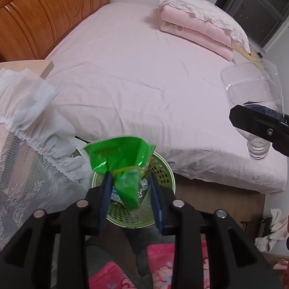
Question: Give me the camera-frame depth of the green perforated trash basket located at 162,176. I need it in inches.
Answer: 20.5

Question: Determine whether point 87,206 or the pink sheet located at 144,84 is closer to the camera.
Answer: point 87,206

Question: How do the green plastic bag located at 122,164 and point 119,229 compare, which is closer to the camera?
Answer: green plastic bag located at 122,164

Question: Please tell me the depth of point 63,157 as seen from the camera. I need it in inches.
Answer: 10.9

